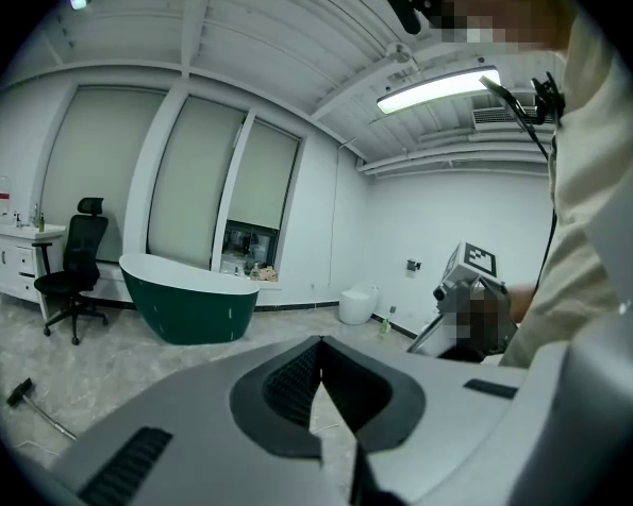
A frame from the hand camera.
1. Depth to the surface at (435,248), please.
193 centimetres
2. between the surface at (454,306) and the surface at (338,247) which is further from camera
the surface at (338,247)
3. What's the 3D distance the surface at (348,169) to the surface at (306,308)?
243 centimetres
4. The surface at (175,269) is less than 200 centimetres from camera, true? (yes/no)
yes
